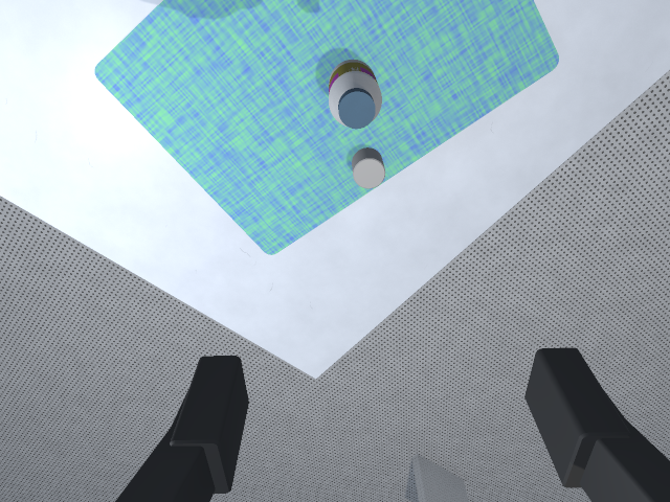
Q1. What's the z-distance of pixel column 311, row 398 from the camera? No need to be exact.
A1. 1.9 m

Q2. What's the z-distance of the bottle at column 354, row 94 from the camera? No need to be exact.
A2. 0.4 m

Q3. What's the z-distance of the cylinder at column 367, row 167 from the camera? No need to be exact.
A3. 0.5 m

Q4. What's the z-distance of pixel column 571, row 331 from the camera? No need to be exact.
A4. 1.7 m

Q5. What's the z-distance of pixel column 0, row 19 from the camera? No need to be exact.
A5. 0.4 m

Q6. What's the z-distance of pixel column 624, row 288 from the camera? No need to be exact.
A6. 1.6 m

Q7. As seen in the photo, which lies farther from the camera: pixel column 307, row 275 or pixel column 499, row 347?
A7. pixel column 499, row 347

